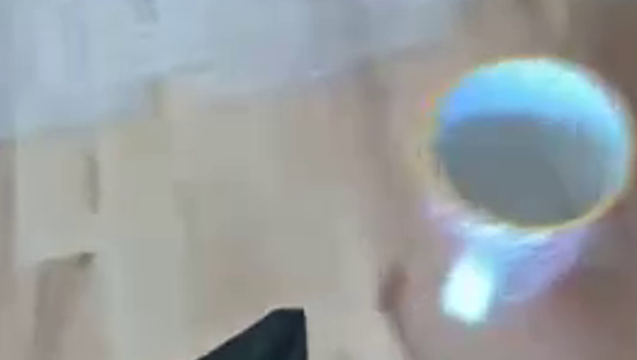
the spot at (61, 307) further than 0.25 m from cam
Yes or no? yes
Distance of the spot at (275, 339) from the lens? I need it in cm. 9.0
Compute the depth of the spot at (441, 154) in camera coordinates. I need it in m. 0.328
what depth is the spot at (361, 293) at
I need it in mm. 398
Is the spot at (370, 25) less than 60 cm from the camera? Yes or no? yes
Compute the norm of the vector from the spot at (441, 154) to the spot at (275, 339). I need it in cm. 24.6
